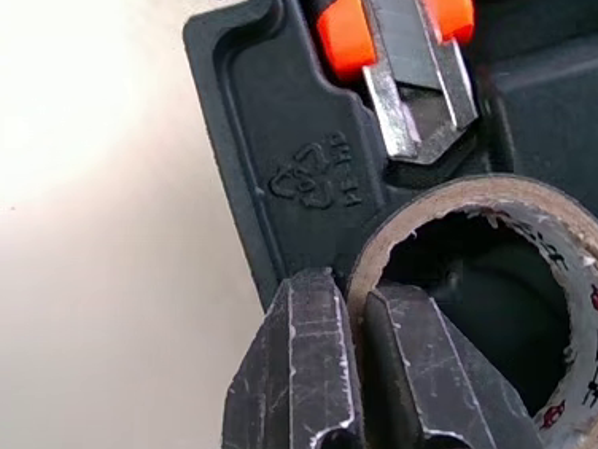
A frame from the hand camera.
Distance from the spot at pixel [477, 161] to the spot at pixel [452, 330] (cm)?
about 4.9 centimetres
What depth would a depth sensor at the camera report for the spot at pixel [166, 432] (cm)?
about 12.8 centimetres
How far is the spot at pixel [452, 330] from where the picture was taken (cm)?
about 8.0 centimetres
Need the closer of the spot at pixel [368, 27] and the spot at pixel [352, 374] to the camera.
the spot at pixel [352, 374]
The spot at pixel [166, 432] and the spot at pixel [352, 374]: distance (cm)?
about 7.3 centimetres
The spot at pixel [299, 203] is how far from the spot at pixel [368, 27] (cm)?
about 3.5 centimetres
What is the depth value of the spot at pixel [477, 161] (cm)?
about 11.9 centimetres
